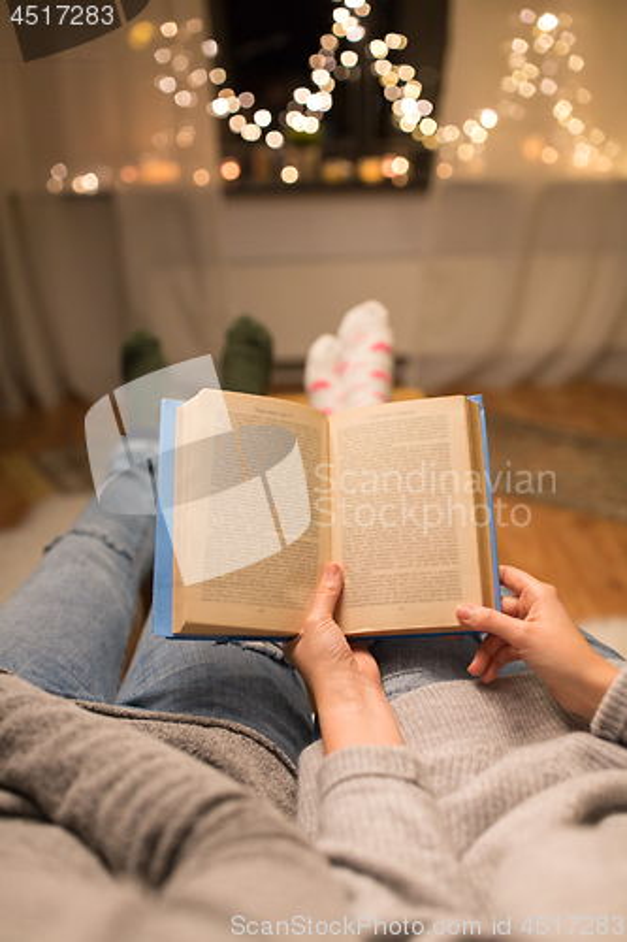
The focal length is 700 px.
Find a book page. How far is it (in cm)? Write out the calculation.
Location: (247, 515)
Edge pixels: (243, 633), (253, 396)
Size in the image = sqrt((253 - 243)^2 + (633 - 396)^2) = 237 px
Physical size ≈ 20.4 cm
Distance = focal length * physical size / size in the image = 700 * 20.4 / 237 = 60.3 cm
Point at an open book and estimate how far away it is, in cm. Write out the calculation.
Location: (322, 515)
Edge pixels: (157, 522), (488, 511)
Size in the image = sqrt((488 - 157)^2 + (522 - 511)^2) = 331 px
Physical size ≈ 29.0 cm
Distance = focal length * physical size / size in the image = 700 * 29.0 / 331 = 61.3 cm
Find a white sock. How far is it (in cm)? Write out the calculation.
Location: (366, 357)
Edge pixels: (366, 404), (368, 302)
Size in the image = sqrt((368 - 366)^2 + (404 - 302)^2) = 102 px
Physical size ≈ 15.8 cm
Distance = focal length * physical size / size in the image = 700 * 15.8 / 102 = 108.4 cm
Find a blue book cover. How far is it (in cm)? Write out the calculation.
Location: (168, 517)
Edge pixels: (157, 535), (492, 513)
Size in the image = sqrt((492 - 157)^2 + (535 - 513)^2) = 336 px
Physical size ≈ 28.0 cm
Distance = focal length * physical size / size in the image = 700 * 28.0 / 336 = 58.3 cm
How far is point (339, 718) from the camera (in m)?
0.525
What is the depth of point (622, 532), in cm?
125.0
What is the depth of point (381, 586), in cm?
60.7
